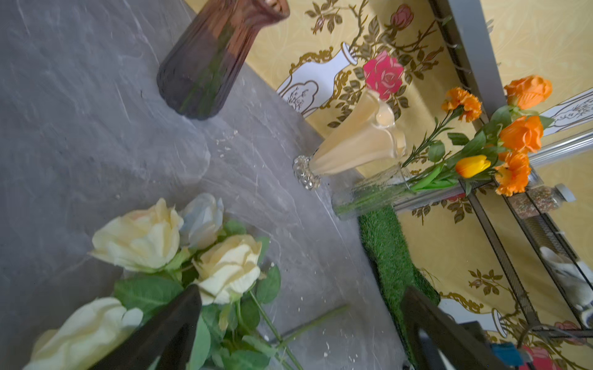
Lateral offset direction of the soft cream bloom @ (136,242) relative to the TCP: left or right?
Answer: left
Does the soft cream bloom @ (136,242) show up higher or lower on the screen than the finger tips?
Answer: higher
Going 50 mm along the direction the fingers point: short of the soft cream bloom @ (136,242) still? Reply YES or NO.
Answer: YES
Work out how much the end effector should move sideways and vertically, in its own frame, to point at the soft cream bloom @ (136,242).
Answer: left: 132 mm, down: 31 mm
